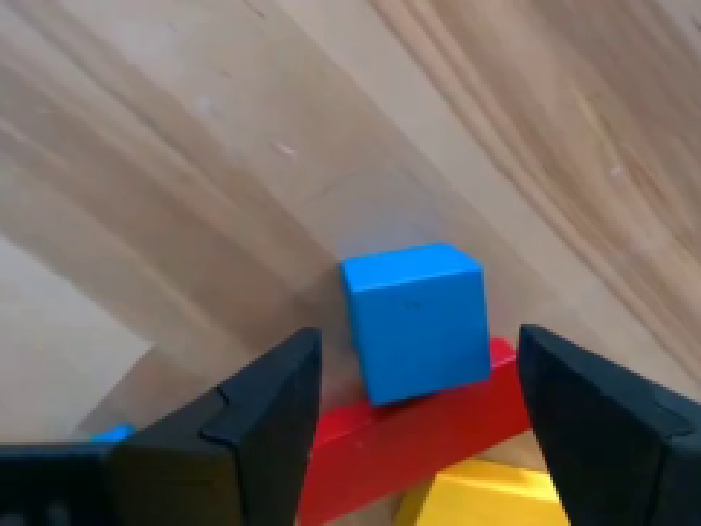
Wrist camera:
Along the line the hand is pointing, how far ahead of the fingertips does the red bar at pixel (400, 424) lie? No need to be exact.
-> 1 centimeter.
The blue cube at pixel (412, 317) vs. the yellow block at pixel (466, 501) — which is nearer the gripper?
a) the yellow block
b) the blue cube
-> b) the blue cube
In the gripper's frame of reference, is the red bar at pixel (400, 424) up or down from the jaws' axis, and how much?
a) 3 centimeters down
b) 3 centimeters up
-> a) 3 centimeters down
